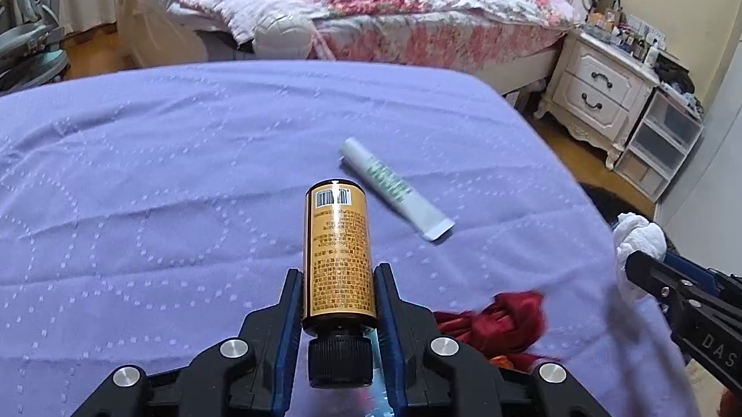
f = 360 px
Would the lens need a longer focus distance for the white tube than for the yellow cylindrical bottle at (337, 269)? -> yes
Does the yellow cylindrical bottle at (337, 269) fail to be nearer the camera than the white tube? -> no
